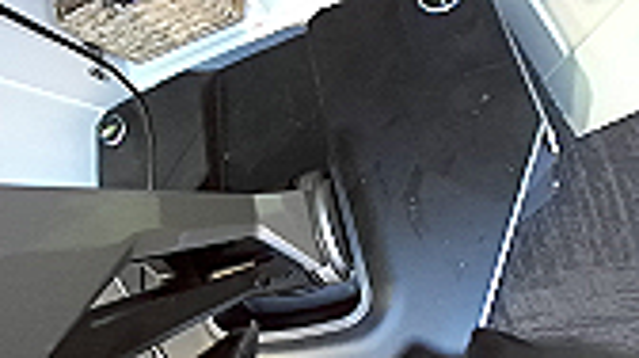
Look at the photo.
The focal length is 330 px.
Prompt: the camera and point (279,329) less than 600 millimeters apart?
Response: Yes

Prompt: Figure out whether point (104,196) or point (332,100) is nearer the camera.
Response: Should be point (104,196).

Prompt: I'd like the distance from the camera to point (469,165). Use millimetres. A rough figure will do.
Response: I'd estimate 376 millimeters.

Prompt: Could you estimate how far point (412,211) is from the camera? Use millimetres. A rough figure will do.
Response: Looks like 387 millimeters.

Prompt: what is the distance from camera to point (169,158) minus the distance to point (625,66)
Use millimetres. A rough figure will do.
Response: About 156 millimeters.

